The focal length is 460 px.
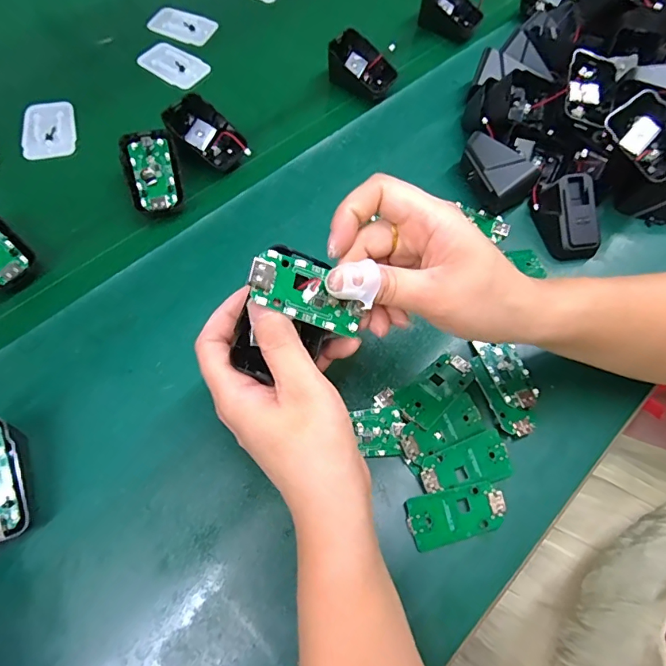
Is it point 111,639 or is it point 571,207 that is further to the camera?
point 571,207

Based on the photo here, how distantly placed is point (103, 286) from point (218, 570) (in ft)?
0.73

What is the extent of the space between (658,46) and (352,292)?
0.42 meters

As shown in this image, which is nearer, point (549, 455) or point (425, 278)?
point (425, 278)

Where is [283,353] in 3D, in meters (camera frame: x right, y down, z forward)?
(-0.023, 0.010, 0.211)

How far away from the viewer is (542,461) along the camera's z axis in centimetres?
32.2

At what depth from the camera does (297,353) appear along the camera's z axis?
21.4 centimetres

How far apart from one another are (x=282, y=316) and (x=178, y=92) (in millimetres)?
364

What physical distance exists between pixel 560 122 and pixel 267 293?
0.34 metres

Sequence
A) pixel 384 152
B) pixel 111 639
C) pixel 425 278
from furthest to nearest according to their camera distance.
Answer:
1. pixel 384 152
2. pixel 111 639
3. pixel 425 278

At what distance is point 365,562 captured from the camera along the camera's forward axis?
200mm

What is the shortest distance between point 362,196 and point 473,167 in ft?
0.70

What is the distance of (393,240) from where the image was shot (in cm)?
24.4

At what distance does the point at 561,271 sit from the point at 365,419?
219mm

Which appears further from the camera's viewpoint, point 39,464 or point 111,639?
point 39,464

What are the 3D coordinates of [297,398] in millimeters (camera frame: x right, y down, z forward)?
(-16, 29, 204)

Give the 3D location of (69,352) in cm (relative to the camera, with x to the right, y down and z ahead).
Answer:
(-18.9, 1.4, 32.9)

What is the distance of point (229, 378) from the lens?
221 mm

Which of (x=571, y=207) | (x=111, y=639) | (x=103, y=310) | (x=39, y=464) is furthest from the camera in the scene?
(x=571, y=207)

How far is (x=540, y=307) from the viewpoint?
23.5cm

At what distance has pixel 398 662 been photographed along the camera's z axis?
21.5cm

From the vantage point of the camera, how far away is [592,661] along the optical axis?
210mm

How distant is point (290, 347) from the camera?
0.701 ft
